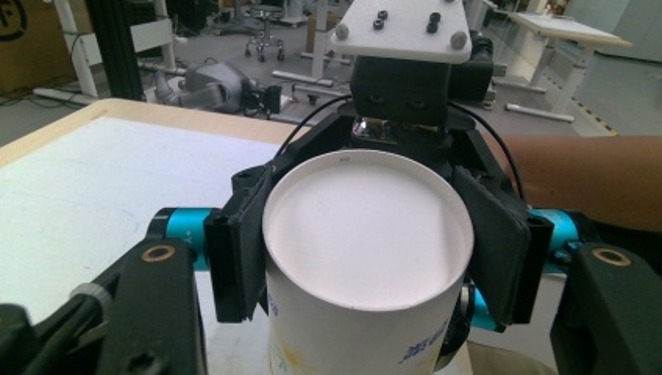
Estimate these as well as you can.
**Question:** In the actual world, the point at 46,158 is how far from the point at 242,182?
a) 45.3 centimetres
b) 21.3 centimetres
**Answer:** a

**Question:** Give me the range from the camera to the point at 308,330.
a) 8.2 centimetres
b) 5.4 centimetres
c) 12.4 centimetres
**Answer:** a

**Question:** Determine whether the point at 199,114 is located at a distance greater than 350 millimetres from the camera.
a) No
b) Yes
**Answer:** b

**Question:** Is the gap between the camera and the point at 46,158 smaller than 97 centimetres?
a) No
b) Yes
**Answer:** b

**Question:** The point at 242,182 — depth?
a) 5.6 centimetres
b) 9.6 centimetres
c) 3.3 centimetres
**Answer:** b

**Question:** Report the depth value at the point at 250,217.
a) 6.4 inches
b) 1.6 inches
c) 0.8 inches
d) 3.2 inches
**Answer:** d

